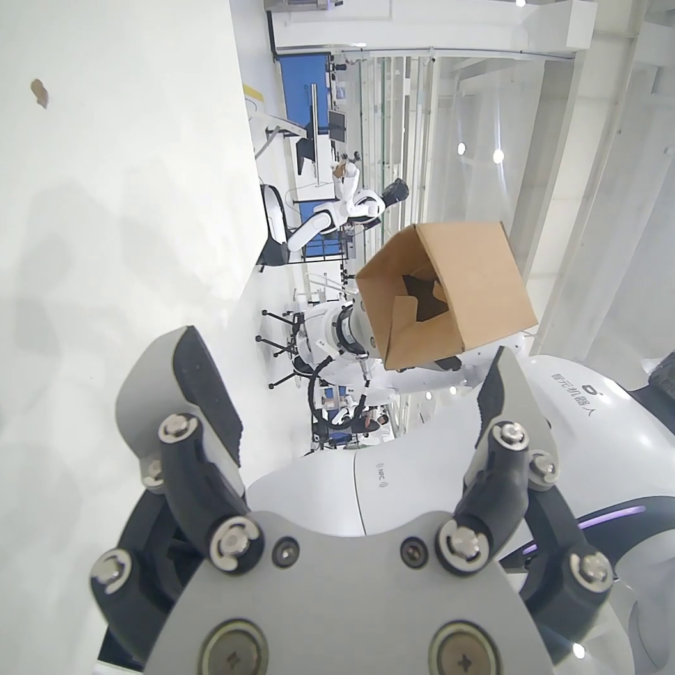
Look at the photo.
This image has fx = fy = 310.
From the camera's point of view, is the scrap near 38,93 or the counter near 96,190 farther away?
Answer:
counter
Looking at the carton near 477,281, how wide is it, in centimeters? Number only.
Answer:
7.8
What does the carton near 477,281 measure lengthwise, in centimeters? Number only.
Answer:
11.1
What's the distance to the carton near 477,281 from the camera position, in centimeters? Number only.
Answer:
18.7
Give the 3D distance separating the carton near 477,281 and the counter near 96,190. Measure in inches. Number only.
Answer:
9.6
